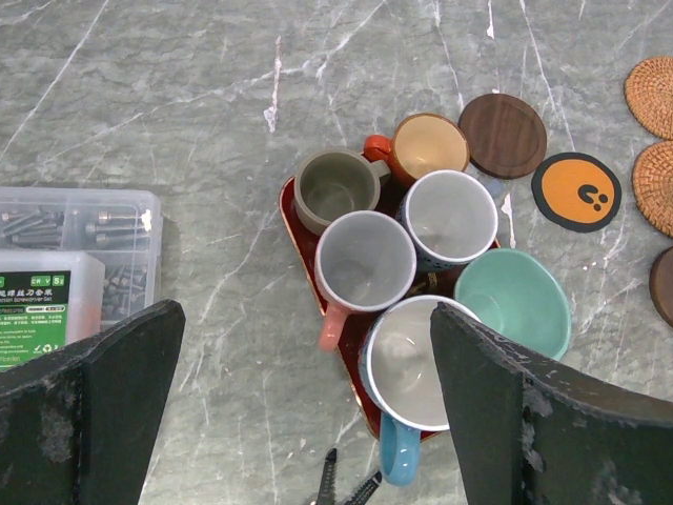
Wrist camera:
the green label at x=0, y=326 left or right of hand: Left
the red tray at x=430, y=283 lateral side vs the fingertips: Right
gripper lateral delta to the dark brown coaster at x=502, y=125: Right: 178 millimeters
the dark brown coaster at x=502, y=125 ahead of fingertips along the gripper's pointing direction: 297 millimeters
